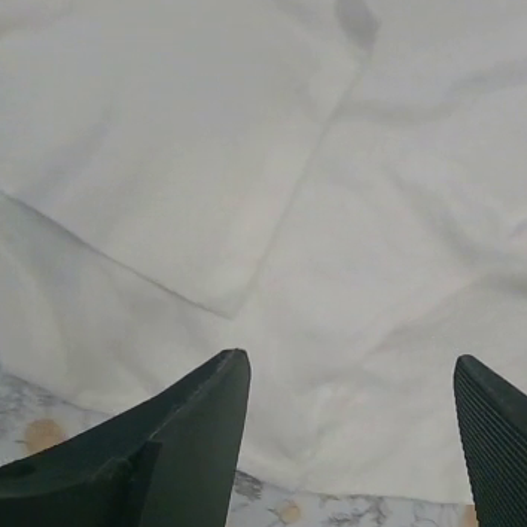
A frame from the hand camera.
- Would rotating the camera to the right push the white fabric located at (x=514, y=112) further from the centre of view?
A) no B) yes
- A)
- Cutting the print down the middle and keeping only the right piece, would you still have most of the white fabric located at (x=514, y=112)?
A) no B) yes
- B)
